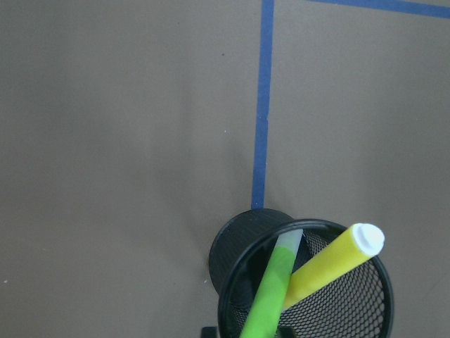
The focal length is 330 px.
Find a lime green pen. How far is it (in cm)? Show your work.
Location: (271, 289)
Opposite edges: (261, 280), (287, 290)
Size in pixels = √((287 - 261)² + (290 - 280)²) = 28 px
Real size ≈ 1.5 cm
Depth = focal length · real size / size in pixels = 330 · 1.5 / 28 = 17.7 cm
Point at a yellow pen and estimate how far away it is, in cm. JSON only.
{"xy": [330, 267], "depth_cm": 16.0}
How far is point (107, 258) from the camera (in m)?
0.240
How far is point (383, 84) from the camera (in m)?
0.271
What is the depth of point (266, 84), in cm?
25.8
